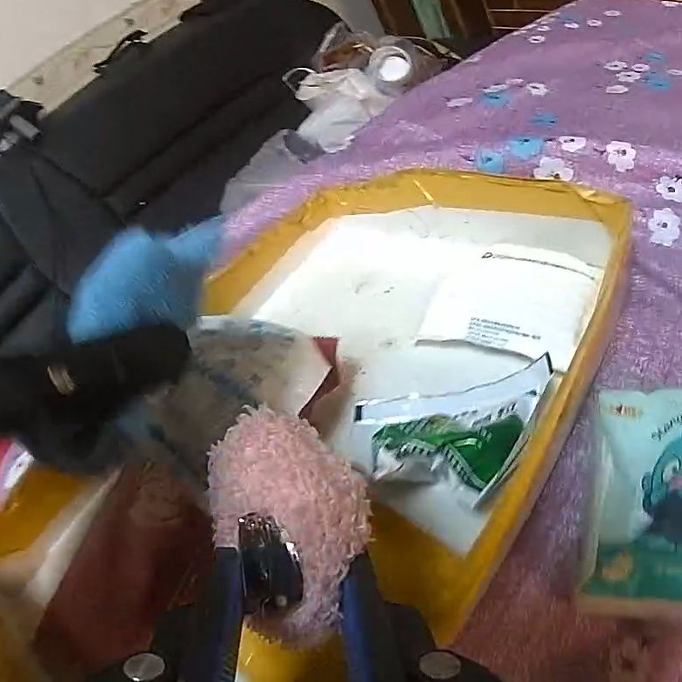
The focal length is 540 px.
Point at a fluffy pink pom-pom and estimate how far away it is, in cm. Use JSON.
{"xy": [272, 463], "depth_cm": 11.9}
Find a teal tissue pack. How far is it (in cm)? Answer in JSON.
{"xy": [668, 511], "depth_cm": 12.5}
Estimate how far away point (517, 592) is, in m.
0.153
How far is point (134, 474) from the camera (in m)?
0.213
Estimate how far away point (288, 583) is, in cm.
10.7
